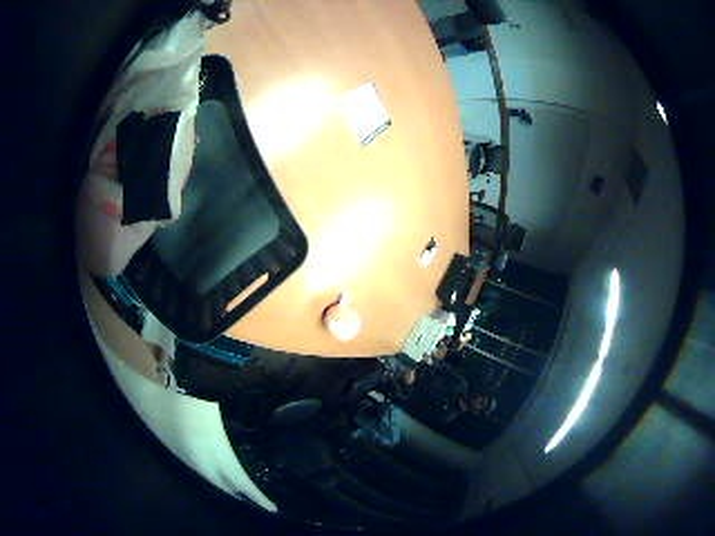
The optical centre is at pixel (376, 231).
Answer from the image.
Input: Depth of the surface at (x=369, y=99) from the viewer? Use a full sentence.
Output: From the viewpoint of this photo, the surface at (x=369, y=99) is 41.8 centimeters away.
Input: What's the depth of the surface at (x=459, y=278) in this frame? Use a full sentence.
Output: From where the picture was taken, the surface at (x=459, y=278) is about 123.3 centimeters away.
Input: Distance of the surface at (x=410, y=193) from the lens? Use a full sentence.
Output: Relative to the camera, the surface at (x=410, y=193) sits at a depth of 67.4 centimeters.
